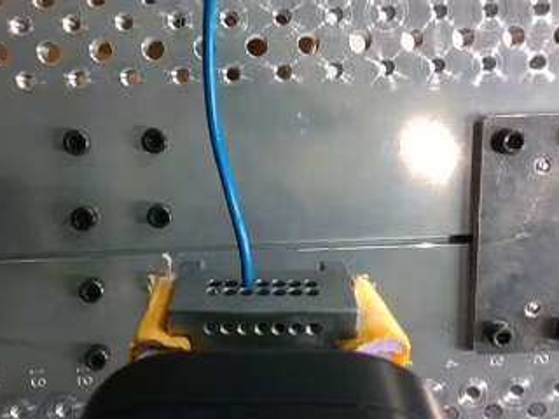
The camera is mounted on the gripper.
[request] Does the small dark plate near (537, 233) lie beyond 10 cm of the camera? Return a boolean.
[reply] true
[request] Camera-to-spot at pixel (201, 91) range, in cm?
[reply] 20.7 cm
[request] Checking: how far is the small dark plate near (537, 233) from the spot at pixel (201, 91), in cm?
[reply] 14.8 cm
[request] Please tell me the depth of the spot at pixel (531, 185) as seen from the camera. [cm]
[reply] 21.9 cm
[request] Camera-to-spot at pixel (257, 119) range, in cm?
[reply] 21.1 cm
